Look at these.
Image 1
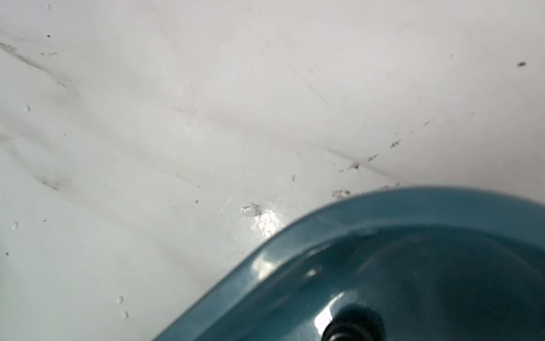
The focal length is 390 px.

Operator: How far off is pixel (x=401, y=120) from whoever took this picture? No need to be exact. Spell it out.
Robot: One hundred twenty-one millimetres
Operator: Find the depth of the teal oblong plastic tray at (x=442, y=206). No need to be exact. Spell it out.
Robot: Fifty-seven millimetres
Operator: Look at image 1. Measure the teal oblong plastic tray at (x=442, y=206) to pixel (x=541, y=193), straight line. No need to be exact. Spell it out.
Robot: Seventy millimetres
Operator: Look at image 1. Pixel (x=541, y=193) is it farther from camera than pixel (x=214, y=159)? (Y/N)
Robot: N
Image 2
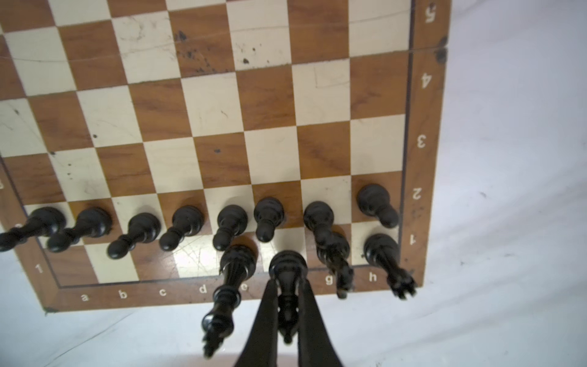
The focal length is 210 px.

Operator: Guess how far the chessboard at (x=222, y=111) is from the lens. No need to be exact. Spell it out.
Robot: Ninety-eight millimetres
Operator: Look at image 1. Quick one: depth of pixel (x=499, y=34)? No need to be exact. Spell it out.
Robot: One hundred eight millimetres
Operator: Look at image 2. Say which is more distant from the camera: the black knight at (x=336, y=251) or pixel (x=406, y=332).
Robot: Pixel (x=406, y=332)
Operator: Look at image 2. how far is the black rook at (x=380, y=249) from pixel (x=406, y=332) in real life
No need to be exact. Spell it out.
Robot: Ninety-five millimetres
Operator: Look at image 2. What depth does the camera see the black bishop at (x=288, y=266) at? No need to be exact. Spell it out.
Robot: One hundred millimetres
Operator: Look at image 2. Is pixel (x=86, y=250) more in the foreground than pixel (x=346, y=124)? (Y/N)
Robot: N
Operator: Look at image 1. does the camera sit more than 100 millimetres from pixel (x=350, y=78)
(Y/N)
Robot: Y
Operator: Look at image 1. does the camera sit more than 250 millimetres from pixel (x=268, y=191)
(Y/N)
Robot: N
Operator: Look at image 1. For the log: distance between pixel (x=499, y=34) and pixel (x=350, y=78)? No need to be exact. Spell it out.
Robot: Forty-six millimetres
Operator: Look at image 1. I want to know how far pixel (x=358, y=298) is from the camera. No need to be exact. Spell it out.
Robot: One hundred twenty-three millimetres
